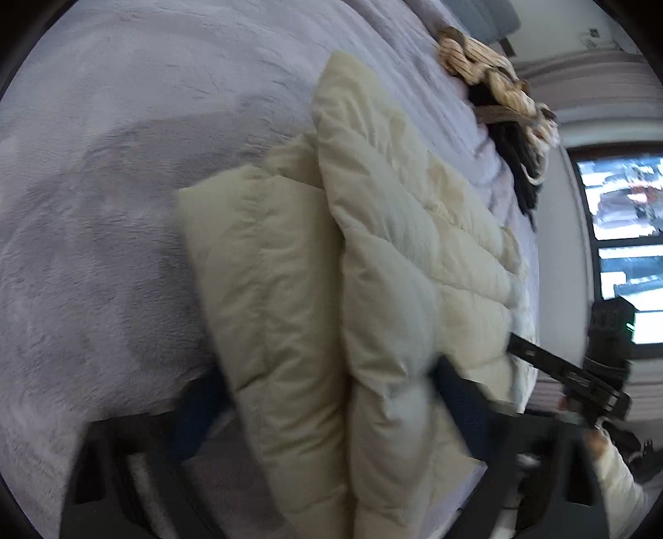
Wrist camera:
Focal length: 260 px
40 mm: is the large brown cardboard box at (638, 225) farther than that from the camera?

Not visible.

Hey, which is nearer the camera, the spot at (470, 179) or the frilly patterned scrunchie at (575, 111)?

No frilly patterned scrunchie in view.

